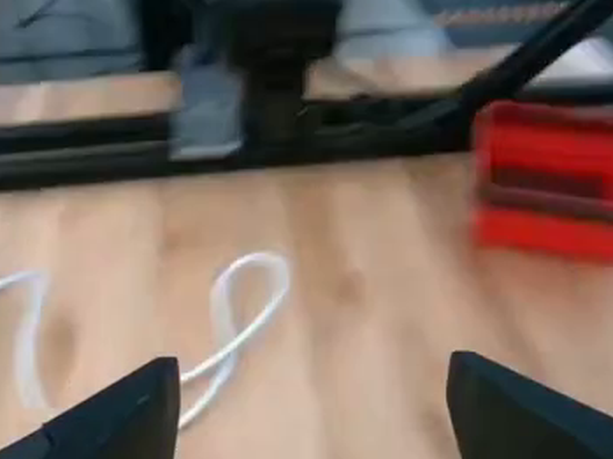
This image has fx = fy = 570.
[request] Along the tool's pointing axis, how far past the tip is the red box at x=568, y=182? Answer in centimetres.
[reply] 32.4 centimetres.
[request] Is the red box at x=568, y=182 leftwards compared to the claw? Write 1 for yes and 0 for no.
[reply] 0
